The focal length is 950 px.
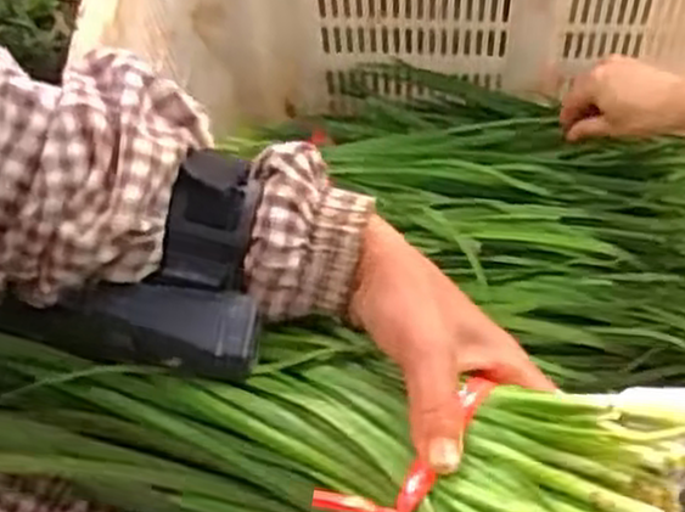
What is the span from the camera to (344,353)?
1.384ft

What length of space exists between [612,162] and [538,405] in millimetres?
492

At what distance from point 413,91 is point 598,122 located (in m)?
0.205

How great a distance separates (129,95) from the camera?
16.04 inches

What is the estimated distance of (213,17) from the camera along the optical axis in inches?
34.68

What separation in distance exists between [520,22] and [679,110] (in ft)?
0.635

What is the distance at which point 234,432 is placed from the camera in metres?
0.399

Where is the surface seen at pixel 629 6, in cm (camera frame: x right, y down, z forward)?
(25.6, -21.9, 84.8)

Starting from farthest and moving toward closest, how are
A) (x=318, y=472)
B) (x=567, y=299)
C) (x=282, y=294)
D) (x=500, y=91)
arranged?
1. (x=500, y=91)
2. (x=567, y=299)
3. (x=282, y=294)
4. (x=318, y=472)

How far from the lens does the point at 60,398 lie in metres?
0.426

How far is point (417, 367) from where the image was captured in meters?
0.388

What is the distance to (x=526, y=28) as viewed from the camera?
882 millimetres

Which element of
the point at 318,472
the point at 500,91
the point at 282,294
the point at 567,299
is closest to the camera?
the point at 318,472

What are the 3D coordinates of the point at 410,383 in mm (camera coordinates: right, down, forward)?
(28, 53, 387)

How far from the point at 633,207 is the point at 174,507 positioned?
0.527 metres

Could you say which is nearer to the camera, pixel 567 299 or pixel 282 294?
pixel 282 294

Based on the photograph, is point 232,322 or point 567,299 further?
point 567,299

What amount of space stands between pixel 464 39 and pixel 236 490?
0.608 meters

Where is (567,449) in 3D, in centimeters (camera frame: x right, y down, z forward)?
(9.0, 7.7, 36.4)

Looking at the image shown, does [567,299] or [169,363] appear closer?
[169,363]

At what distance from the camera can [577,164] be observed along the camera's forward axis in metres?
0.817

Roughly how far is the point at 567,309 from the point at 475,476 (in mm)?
400

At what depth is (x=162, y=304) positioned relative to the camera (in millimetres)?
410
